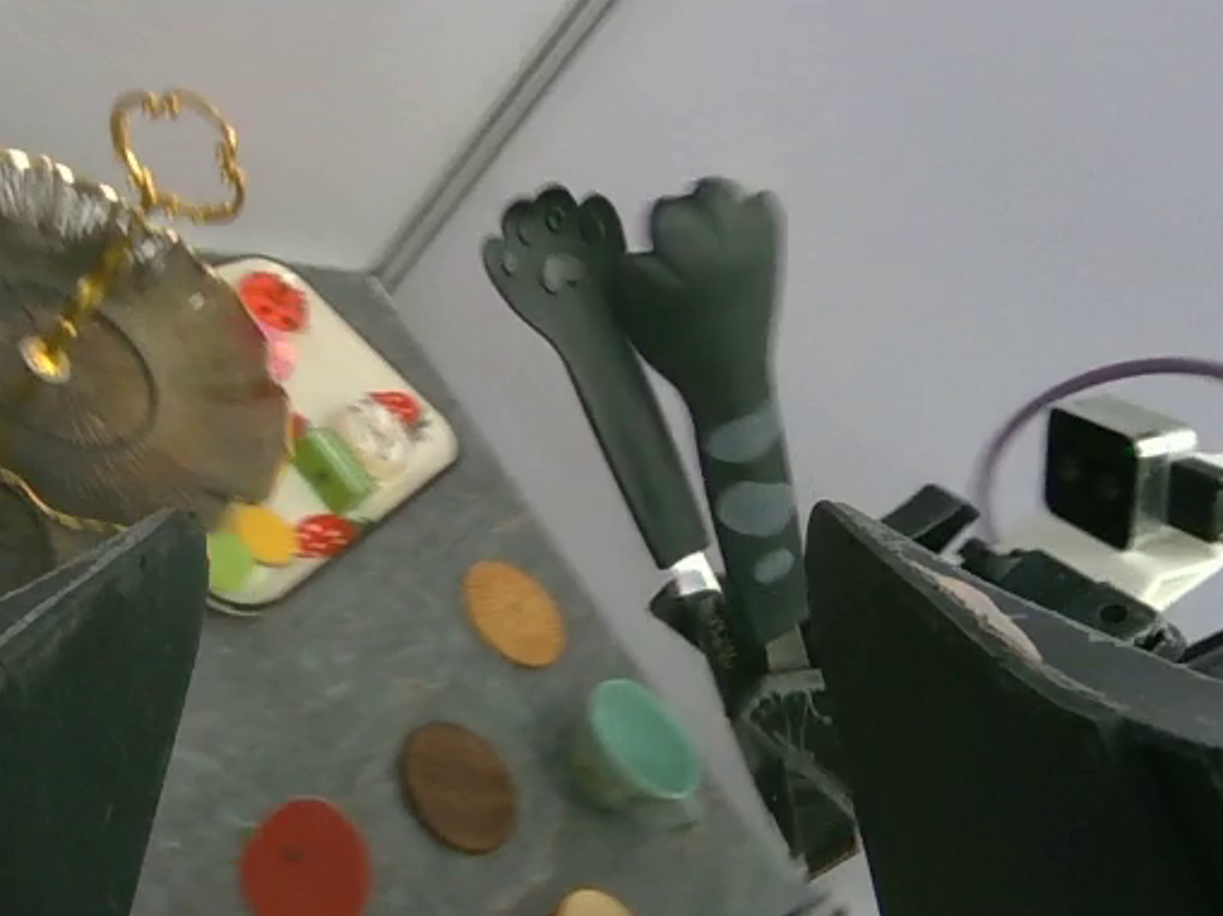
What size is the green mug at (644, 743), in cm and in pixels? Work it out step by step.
Physical size ~ 8.4 cm
Edge pixels: (625, 811), (657, 698)
Size in pixels = sqrt((657 - 625)**2 + (811 - 698)**2) = 117 px
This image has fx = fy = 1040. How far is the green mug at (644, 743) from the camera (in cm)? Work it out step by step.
Distance from the camera = focal length * physical size / size in pixels = 1040 * 8.4 / 117 = 74.7 cm
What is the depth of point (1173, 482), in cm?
32.1
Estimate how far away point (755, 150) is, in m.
0.878
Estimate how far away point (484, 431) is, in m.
1.040
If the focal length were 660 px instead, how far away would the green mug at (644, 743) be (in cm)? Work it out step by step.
Distance from the camera = focal length * physical size / size in pixels = 660 * 8.4 / 117 = 47.4 cm
